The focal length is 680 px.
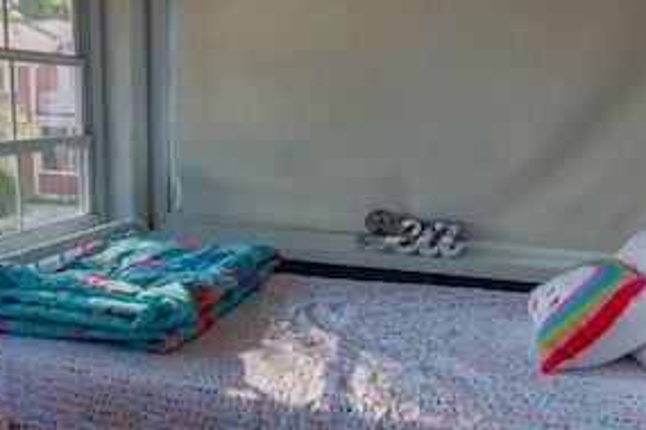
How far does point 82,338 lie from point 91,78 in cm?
129

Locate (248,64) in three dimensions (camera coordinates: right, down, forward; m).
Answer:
(-0.30, -0.58, 2.56)

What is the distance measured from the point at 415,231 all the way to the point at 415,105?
45 centimetres

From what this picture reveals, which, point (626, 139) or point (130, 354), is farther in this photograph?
point (626, 139)

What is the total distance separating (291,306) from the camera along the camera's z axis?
6.53 feet

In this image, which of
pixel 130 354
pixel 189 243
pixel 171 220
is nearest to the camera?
pixel 130 354

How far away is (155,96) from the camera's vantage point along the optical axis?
105 inches

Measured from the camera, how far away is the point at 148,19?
2632mm

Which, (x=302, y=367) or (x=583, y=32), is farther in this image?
(x=583, y=32)

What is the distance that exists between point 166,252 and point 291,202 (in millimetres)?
640

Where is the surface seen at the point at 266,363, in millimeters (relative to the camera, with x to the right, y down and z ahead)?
(-138, 343, 1563)

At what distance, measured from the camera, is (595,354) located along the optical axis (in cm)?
156

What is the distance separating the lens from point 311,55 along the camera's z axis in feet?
8.18

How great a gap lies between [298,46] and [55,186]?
1040mm

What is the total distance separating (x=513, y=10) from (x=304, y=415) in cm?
157

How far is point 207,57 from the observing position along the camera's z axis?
2592 mm

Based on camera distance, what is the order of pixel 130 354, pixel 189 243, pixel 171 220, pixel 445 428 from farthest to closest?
pixel 171 220 → pixel 189 243 → pixel 130 354 → pixel 445 428

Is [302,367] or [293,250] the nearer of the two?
[302,367]

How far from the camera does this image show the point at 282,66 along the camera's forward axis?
8.30 ft

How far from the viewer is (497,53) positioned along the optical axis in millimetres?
2337

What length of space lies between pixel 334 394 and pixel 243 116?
144cm

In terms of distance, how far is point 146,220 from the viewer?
107 inches

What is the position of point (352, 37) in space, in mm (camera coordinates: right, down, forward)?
(93, -637, 2445)
